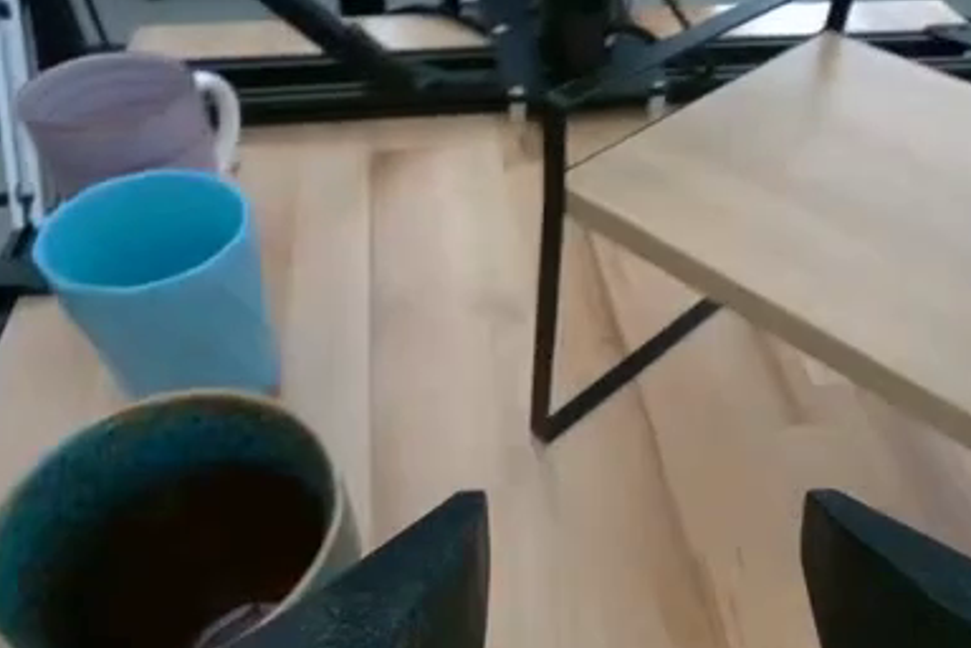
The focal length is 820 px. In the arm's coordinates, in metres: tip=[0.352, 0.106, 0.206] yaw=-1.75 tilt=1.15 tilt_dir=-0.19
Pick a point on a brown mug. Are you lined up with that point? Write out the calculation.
Brown mug: at (155, 540)
Going straight down, the gripper lands: below the picture
Offset right in the picture ≈ -0.155 m
Offset up in the picture ≈ 0.099 m
Picture right, in the arm's axes = (cos(yaw), sin(yaw)) = (cos(-1.75), sin(-1.75)) = (-0.178, -0.984)
Picture up, in the arm's axes = (-sin(yaw), cos(yaw)) = (0.984, -0.178)
Move = offset right × picture right + offset up × picture up = -0.155 × (-0.178, -0.984) + 0.099 × (0.984, -0.178) = (0.125, 0.135) m
Target = tip + move = (0.352, 0.106) + (0.125, 0.135) = (0.477, 0.241) m
Distance to move = √(0.125² + 0.135²) = 0.184 m
Lined up (within 0.02 m)? 0.184 ≥ 0.02, so no
